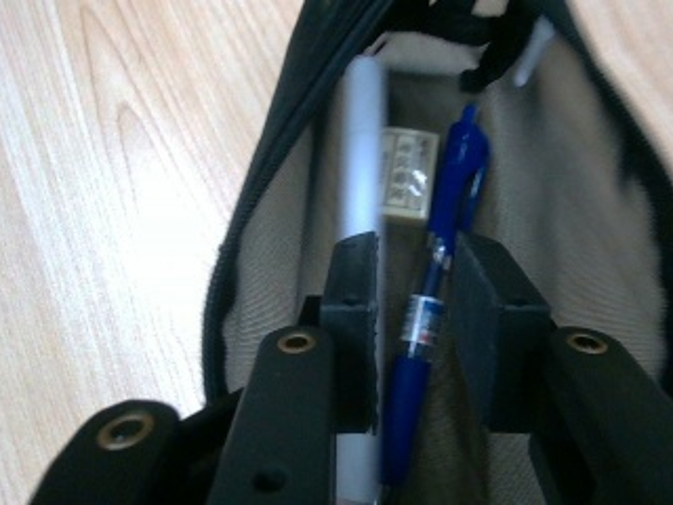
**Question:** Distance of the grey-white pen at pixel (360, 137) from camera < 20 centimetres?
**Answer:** Yes.

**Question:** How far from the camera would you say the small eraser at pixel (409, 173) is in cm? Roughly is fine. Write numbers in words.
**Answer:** Sixteen centimetres.

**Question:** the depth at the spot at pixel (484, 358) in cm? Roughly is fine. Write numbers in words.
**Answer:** Eight centimetres.

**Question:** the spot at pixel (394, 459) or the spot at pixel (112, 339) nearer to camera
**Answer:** The spot at pixel (394, 459).

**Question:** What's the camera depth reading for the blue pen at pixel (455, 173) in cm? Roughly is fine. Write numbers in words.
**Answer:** Sixteen centimetres.

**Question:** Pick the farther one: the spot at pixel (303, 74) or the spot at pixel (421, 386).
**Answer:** The spot at pixel (421, 386).

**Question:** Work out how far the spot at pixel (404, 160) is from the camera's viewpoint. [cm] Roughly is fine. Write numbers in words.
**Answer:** Sixteen centimetres.

